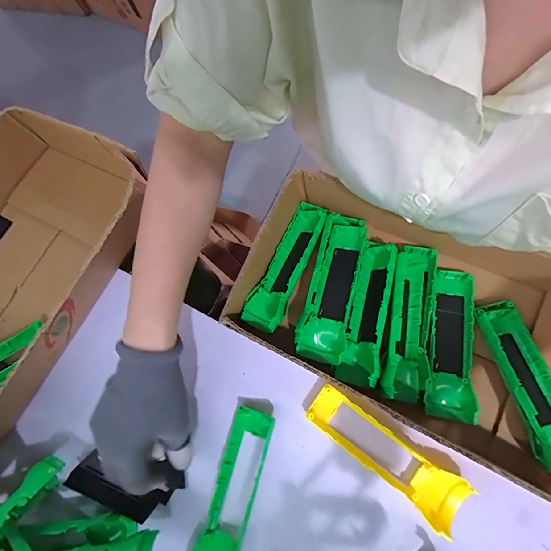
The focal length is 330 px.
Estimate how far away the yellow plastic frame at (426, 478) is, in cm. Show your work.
Edges: (308, 406), (457, 510)
Actual size: about 18.1 cm
Size in the image = sqrt((457 - 308)^2 + (510 - 406)^2) = 182 px
Distance = focal length * actual size / size in the image = 330 * 18.1 / 182 = 32.8 cm
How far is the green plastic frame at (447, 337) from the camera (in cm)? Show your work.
Edges: (451, 270), (451, 419)
Actual size: about 17.3 cm
Size in the image = 419 - 270 = 149 px
Distance = focal length * actual size / size in the image = 330 * 17.3 / 149 = 38.3 cm
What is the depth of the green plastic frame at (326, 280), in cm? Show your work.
Edges: (352, 217), (313, 359)
Actual size: about 17.2 cm
Size in the image = sqrt((352 - 313)^2 + (359 - 217)^2) = 147 px
Distance = focal length * actual size / size in the image = 330 * 17.2 / 147 = 38.6 cm
